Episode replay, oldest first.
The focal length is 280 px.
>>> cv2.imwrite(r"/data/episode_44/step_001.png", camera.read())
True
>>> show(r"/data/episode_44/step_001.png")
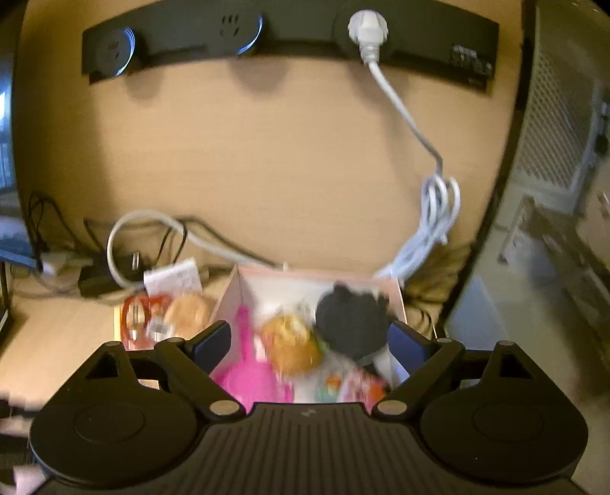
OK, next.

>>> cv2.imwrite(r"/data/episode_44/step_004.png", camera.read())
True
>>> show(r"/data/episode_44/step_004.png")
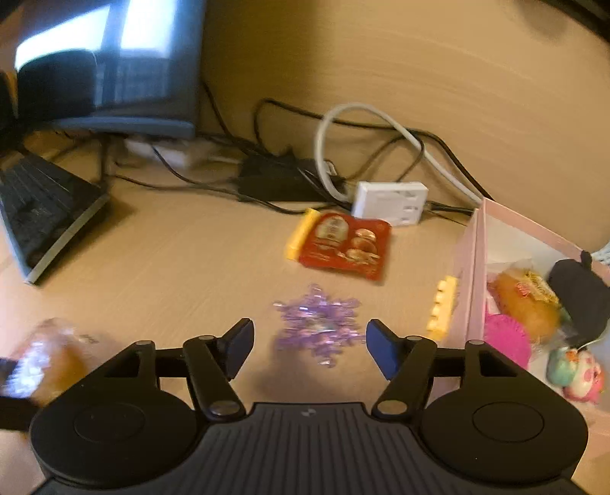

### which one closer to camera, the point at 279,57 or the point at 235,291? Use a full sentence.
From the camera's viewpoint, the closer of the point at 279,57 and the point at 235,291 is the point at 235,291.

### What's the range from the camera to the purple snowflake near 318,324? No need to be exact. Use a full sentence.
The estimated depth of the purple snowflake near 318,324 from the camera is 8 inches.

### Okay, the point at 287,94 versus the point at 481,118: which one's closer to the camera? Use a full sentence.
When the point at 287,94 and the point at 481,118 are compared by distance to the camera, the closer is the point at 481,118.

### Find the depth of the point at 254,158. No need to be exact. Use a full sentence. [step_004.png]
The camera's distance to the point at 254,158 comes out to 12 inches.

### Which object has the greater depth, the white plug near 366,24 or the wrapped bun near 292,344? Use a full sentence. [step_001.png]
When the white plug near 366,24 and the wrapped bun near 292,344 are compared by camera distance, the farther is the wrapped bun.

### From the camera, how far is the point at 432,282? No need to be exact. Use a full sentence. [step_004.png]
The point at 432,282 sits 9 inches from the camera.

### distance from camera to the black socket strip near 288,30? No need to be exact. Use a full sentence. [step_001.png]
The camera sees the black socket strip near 288,30 at a depth of 8 inches.

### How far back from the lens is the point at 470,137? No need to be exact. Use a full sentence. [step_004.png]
Measured from the camera, the point at 470,137 is 9 inches away.

